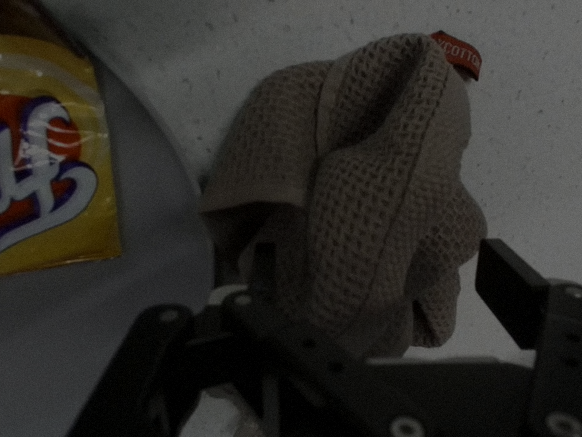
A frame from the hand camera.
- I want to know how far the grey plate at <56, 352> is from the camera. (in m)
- 0.218 meters.
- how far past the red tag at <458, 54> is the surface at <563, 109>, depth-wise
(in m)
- 0.040 meters.
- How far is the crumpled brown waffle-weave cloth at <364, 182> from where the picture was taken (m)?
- 0.153 meters.
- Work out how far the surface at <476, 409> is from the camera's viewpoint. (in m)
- 0.081 meters.
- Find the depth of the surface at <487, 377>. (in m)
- 0.089 meters.
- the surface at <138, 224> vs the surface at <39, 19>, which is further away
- The surface at <138, 224>.
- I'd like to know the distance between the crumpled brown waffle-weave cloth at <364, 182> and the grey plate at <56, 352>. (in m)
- 0.172 meters.
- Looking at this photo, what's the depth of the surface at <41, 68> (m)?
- 0.156 meters.
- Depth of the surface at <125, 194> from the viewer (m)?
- 0.192 meters.
